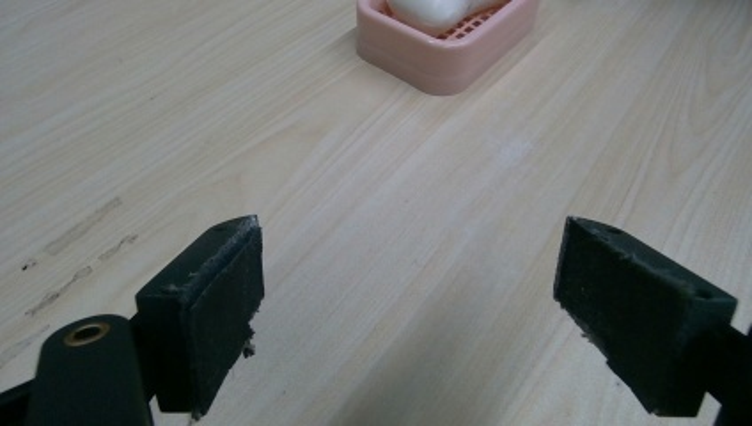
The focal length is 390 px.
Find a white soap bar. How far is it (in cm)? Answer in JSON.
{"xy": [440, 18], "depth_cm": 22.7}
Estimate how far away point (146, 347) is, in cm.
6.6
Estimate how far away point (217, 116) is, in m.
0.239
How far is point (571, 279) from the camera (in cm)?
9.3
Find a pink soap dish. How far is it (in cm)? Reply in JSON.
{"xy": [440, 63], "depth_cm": 22.9}
